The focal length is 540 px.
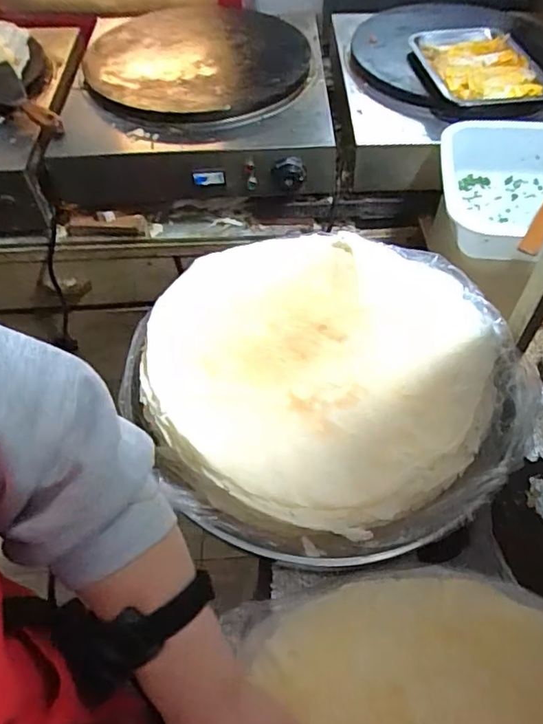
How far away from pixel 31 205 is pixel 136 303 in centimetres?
22.8

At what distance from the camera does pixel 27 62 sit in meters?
0.975

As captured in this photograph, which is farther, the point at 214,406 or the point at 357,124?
the point at 357,124

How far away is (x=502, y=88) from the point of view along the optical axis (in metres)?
0.794

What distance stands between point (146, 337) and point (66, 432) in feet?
0.820

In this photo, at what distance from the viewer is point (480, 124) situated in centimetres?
78.3

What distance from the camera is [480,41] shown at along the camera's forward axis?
0.886m

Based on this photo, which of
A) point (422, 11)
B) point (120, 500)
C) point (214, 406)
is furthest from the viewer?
point (422, 11)

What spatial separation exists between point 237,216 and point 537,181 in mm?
482

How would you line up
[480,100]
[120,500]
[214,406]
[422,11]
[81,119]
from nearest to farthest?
[120,500] → [214,406] → [480,100] → [81,119] → [422,11]

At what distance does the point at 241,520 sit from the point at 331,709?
164 millimetres

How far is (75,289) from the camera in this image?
3.301 ft

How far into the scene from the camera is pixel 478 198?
788 mm

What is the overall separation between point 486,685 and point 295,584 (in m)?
0.193

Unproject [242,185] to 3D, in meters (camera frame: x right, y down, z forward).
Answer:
(-0.044, -0.277, 0.869)

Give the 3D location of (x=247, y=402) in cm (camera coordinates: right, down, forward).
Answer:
(-2.2, 4.0, 53.3)

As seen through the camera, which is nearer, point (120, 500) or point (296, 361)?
point (120, 500)

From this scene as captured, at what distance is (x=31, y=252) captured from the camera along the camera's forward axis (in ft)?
3.139

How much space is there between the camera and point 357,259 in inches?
25.53

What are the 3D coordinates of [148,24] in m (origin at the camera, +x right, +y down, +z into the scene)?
(-0.215, -0.599, 1.002)

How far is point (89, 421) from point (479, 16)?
1131mm

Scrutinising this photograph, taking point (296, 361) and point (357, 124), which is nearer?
point (296, 361)

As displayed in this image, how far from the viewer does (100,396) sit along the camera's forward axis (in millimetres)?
340
